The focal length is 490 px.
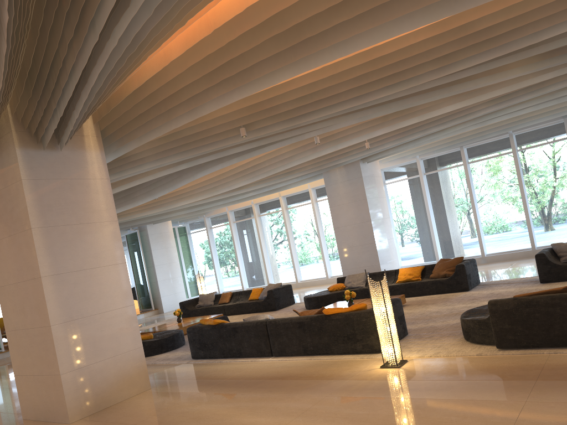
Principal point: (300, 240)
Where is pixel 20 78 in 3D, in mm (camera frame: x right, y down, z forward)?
(-3082, -1786, 5410)

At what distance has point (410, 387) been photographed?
5.00 m

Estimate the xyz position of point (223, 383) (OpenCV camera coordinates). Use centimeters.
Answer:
(-104, 193, 664)

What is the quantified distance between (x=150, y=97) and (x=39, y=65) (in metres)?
1.65

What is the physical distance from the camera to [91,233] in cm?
679

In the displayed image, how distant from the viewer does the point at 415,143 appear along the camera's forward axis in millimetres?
12216

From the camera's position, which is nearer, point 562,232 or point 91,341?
point 91,341

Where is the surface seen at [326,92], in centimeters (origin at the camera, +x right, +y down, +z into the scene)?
(38, -216, 714)

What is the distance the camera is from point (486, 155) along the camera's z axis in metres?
14.3

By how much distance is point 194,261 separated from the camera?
21.7m

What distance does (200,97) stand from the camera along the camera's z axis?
607 centimetres

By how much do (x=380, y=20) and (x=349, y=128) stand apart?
17.7ft

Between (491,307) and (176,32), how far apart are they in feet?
14.9

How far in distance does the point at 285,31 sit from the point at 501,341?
4.12 m

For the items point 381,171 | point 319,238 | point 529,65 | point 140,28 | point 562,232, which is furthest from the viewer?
point 319,238

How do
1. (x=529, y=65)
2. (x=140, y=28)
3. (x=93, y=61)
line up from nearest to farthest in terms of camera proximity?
(x=140, y=28)
(x=93, y=61)
(x=529, y=65)

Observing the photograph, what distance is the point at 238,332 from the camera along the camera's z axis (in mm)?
7888

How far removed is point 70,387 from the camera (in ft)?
20.4

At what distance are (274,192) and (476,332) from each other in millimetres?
11678

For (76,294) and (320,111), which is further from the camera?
(320,111)

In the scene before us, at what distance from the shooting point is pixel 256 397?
18.8ft

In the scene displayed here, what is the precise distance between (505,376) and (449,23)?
4105mm
